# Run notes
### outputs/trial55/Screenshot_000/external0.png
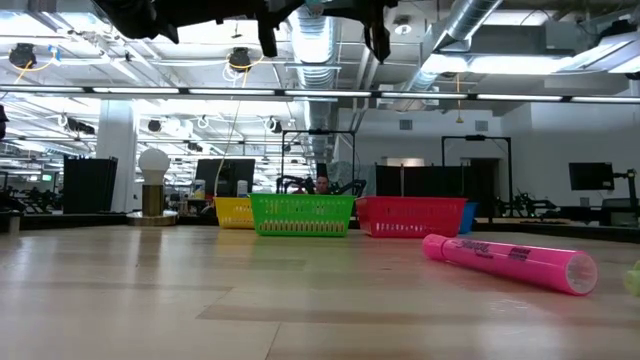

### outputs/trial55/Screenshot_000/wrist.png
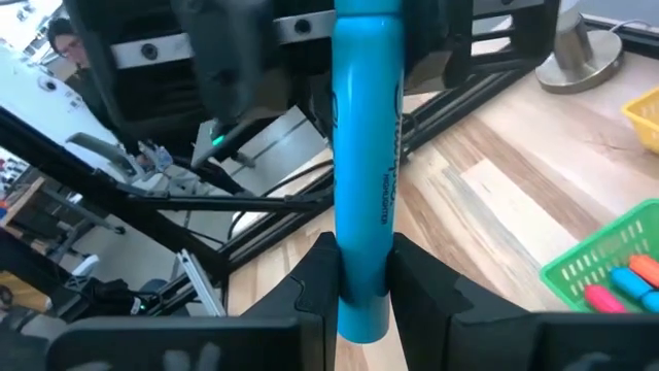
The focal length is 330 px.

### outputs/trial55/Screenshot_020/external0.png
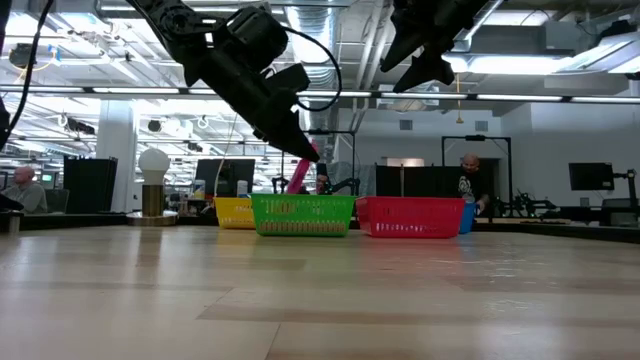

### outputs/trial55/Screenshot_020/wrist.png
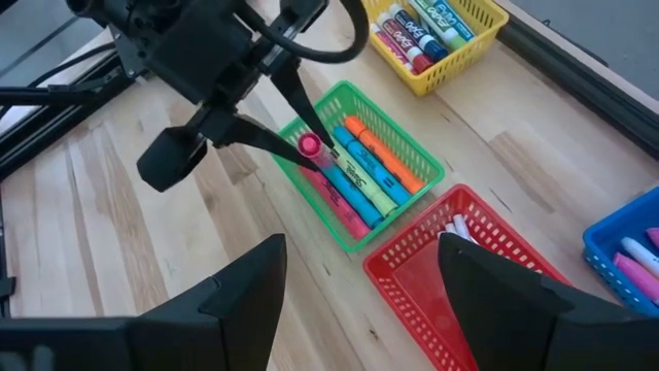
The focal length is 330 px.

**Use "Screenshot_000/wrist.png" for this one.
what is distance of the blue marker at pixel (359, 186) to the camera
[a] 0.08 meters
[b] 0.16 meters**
[a]

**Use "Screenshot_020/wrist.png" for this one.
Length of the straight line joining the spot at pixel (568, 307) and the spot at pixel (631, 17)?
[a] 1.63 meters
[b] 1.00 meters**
[a]

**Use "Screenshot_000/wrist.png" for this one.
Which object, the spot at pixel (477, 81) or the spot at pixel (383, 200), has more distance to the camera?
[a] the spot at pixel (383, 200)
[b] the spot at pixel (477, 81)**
[b]

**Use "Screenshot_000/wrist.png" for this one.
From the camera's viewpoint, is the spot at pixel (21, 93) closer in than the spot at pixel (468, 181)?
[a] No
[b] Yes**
[a]

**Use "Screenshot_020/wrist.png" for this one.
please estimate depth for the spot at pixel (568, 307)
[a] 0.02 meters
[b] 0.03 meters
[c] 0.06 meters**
[c]

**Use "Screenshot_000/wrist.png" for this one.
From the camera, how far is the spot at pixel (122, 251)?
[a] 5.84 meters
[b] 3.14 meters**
[b]

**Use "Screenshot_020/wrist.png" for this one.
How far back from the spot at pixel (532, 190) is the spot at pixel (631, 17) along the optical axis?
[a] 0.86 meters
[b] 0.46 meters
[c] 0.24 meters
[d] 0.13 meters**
[a]

